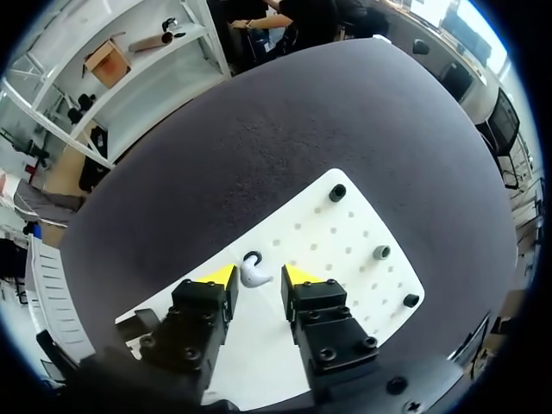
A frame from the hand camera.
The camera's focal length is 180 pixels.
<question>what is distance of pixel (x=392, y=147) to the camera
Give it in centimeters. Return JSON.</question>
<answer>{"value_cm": 15.3}</answer>
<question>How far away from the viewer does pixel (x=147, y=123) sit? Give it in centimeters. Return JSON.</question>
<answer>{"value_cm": 100.9}</answer>
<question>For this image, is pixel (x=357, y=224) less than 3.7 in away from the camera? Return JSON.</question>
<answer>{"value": false}</answer>
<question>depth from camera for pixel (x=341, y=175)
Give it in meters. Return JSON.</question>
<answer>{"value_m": 0.147}</answer>
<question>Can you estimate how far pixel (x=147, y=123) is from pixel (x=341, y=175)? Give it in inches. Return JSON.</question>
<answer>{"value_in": 53.4}</answer>
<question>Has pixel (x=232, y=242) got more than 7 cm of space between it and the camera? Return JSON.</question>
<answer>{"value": true}</answer>
